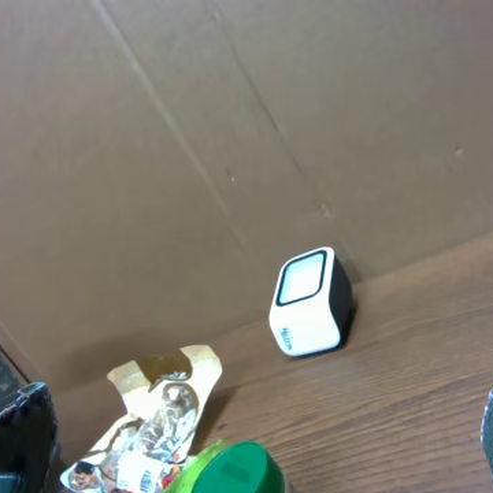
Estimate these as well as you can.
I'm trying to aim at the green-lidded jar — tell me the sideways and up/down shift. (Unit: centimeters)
2 left, 21 down
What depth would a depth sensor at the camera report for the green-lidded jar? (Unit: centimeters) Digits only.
32
